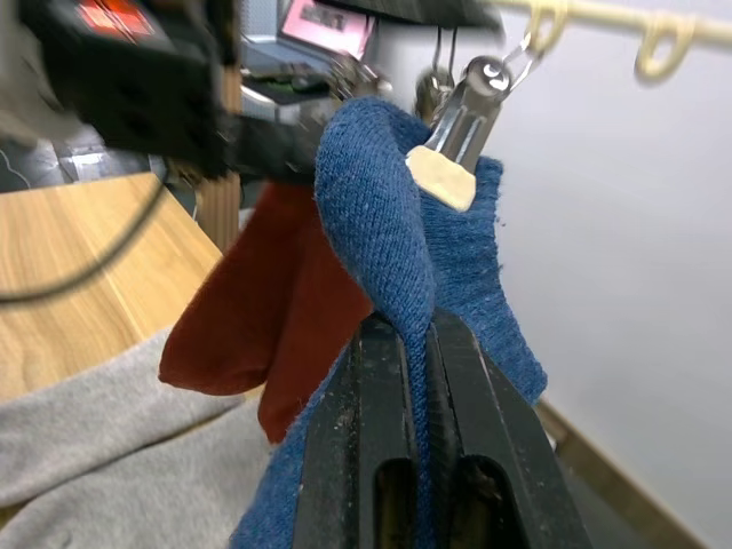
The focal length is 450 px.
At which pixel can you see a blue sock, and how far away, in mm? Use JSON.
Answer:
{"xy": [395, 195], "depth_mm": 95}

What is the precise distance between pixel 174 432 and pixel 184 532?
0.066m

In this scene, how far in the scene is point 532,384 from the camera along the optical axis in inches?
5.07

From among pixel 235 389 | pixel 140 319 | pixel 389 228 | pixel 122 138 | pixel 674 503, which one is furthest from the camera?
pixel 674 503

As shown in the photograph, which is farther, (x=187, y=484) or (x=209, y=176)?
(x=187, y=484)

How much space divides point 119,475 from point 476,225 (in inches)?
9.91

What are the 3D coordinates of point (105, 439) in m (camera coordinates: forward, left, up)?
(0.270, 0.159, -0.102)

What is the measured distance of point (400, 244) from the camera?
9.1cm

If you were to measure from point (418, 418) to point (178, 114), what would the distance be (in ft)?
0.349

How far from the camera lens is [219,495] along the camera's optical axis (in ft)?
0.862

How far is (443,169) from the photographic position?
13.1 centimetres

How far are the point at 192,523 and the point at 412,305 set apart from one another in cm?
23.6

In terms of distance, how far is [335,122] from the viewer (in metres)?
0.103

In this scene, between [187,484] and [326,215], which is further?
[187,484]

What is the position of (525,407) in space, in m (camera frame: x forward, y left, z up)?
(0.066, -0.024, -0.020)

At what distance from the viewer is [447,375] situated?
0.230 feet

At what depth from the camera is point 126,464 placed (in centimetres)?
26.2

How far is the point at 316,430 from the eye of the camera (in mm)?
64
